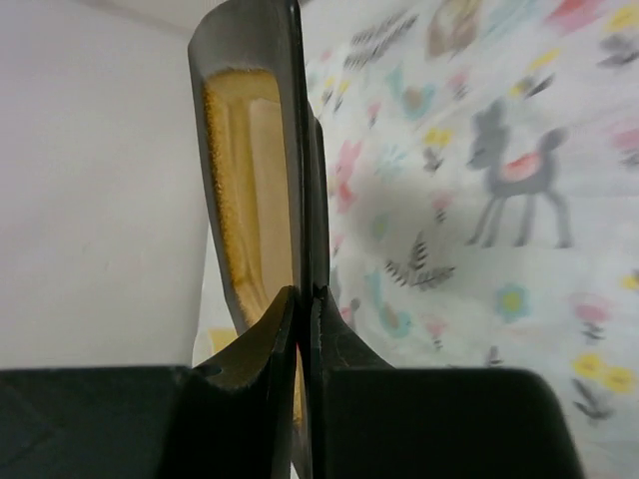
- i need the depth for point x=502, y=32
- 27.6 centimetres from the camera.
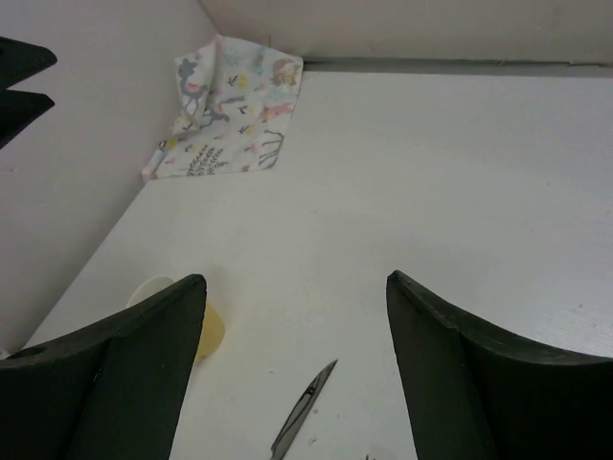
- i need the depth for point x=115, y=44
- 65.6 centimetres from the camera.
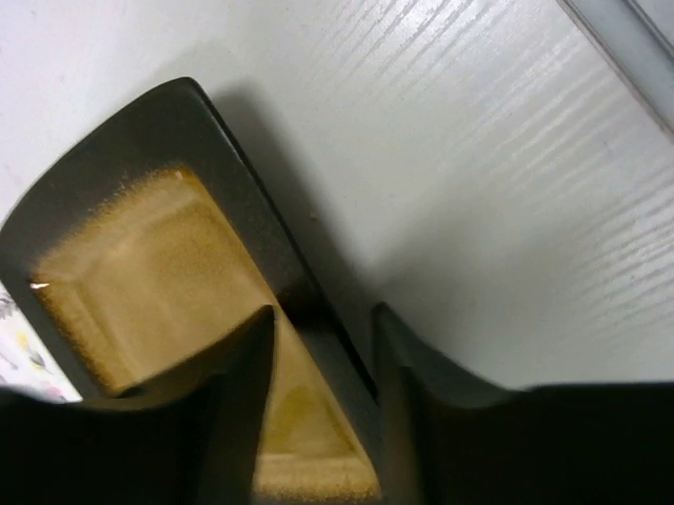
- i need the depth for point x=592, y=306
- 12.3 centimetres from the camera.
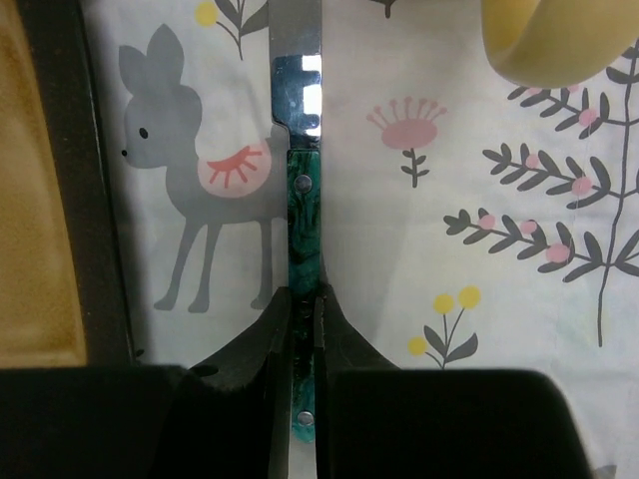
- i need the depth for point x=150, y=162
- 14.7 centimetres from the camera.
